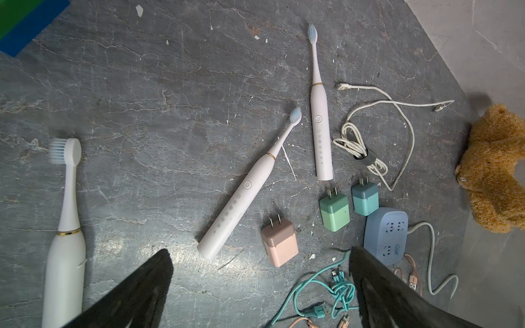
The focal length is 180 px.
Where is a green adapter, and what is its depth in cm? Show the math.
Position in the image: (332, 204)
Edges: (321, 213), (348, 207)
Apparent size = √((348 - 321)² + (213 - 207)²) = 28 px
True size ≈ 4.5 cm
Depth = focal length · true size / apparent size = 180 · 4.5 / 28 = 28.9 cm
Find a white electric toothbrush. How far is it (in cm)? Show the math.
Position in the image: (214, 239)
Edges: (203, 255), (301, 113)
Apparent size = √((301 - 203)² + (255 - 113)²) = 173 px
True size ≈ 20.6 cm
Depth = focal length · true size / apparent size = 180 · 20.6 / 173 = 21.4 cm
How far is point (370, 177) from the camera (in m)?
0.360
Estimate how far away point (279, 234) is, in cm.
24.1
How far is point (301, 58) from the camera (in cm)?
27.5
